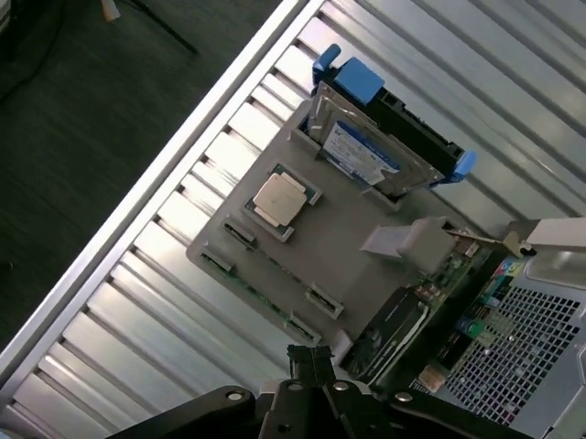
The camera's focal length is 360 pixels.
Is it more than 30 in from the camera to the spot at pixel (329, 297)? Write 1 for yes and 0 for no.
0
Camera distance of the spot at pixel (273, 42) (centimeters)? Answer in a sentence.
The distance between the lens and the spot at pixel (273, 42) is 38.8 cm.
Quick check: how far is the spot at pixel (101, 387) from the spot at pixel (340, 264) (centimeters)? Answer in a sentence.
The spot at pixel (101, 387) and the spot at pixel (340, 264) are 27.6 cm apart.
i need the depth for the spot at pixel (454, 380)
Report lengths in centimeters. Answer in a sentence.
The camera sees the spot at pixel (454, 380) at a depth of 31.6 cm.
